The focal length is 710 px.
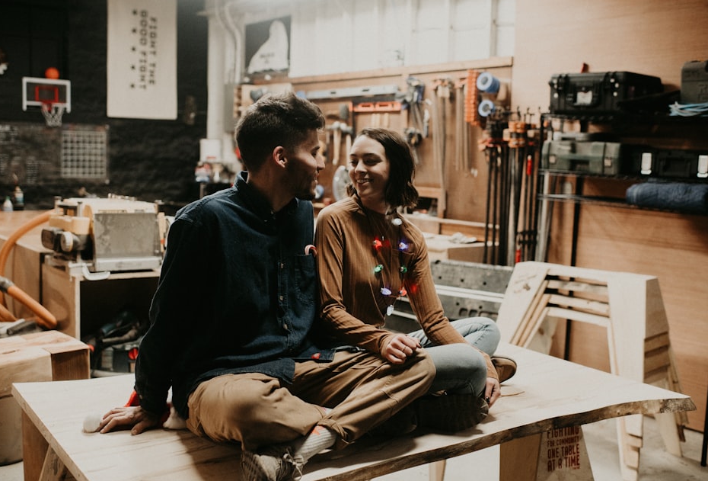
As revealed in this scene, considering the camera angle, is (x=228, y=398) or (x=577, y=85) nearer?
(x=228, y=398)

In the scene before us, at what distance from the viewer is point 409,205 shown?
7.56ft

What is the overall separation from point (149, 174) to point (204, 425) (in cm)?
637

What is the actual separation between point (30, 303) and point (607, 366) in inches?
129

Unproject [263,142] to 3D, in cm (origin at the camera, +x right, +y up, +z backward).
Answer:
(-24, 26, -188)

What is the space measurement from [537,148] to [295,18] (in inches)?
147

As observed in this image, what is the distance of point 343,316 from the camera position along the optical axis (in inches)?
76.9

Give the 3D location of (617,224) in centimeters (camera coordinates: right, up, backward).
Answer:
(153, 9, -415)

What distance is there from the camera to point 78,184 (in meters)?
7.26

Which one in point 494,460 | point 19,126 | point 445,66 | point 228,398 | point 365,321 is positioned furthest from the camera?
point 19,126

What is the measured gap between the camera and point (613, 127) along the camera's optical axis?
411cm

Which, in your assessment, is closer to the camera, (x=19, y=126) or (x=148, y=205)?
(x=148, y=205)

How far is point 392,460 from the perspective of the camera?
1.72m

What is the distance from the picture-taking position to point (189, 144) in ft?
26.2

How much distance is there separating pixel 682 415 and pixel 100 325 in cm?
330

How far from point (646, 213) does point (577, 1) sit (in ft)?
4.42

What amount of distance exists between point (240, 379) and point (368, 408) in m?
0.32

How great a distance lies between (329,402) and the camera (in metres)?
1.85

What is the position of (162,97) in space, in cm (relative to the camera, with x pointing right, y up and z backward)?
(-209, 156, -772)

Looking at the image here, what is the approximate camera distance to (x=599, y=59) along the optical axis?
4.17 m

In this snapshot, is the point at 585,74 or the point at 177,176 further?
the point at 177,176

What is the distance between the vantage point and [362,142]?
2211 mm

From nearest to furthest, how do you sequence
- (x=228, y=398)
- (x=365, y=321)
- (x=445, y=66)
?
(x=228, y=398) < (x=365, y=321) < (x=445, y=66)
